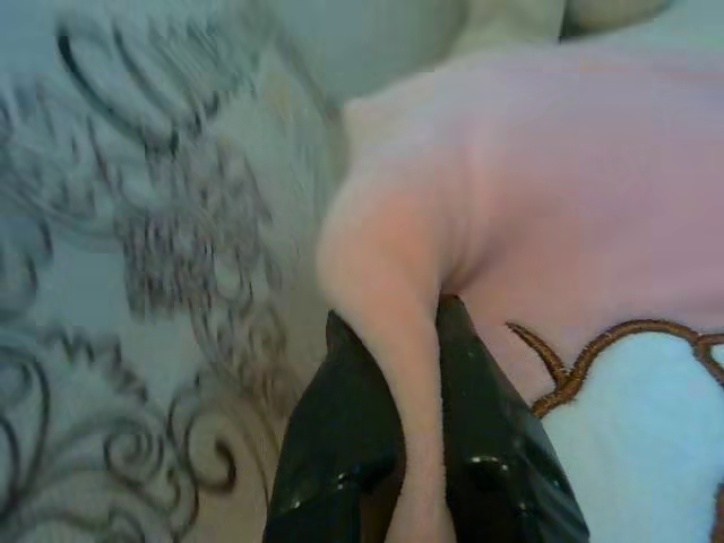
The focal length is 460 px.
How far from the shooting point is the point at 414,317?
6.9 cm

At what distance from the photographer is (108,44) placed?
0.560 ft

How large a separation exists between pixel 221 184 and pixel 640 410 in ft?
0.54

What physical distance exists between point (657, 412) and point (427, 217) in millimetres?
58

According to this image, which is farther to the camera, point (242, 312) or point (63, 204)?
point (242, 312)

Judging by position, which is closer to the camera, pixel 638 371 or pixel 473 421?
pixel 473 421

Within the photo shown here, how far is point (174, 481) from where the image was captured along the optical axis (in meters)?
0.12

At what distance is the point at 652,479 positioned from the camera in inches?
3.26

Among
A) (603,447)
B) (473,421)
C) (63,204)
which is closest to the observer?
(473,421)

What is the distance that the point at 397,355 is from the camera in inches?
2.53

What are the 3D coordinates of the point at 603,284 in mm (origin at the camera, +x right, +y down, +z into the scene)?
(52, 3, 101)

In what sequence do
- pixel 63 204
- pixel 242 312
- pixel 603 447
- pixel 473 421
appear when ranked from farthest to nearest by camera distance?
pixel 242 312 > pixel 63 204 > pixel 603 447 > pixel 473 421

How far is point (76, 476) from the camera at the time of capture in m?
0.10

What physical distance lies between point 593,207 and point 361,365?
72 mm

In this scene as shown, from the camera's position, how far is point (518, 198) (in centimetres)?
10.4

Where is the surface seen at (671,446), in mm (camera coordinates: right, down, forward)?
(57, 32, 86)

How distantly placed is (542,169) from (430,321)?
0.06 metres

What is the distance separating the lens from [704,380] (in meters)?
0.10

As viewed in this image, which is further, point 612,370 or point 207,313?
point 207,313

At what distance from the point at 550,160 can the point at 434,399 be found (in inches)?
2.85

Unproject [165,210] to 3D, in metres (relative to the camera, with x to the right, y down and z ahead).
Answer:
(-0.068, -0.021, 0.157)

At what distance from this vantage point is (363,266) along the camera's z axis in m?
0.07
